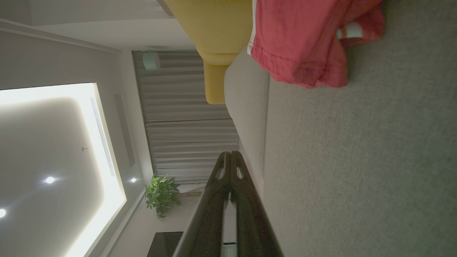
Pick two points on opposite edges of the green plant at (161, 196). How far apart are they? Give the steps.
Physical span ~ 60.8 cm
Edge pixels: (146, 197), (177, 196)
Span in the image = sqrt((177 - 146)**2 + (197 - 196)**2) = 31 px
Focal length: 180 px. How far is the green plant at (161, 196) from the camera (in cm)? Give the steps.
Distance = focal length * physical span / span in the image = 180 * 60.8 / 31 = 353.0 cm
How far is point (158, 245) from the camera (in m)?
2.769
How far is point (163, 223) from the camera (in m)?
3.232
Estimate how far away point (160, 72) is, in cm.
350.3
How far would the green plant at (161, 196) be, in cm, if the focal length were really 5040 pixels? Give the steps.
Distance = focal length * physical span / span in the image = 5040 * 60.8 / 31 = 9884.9 cm
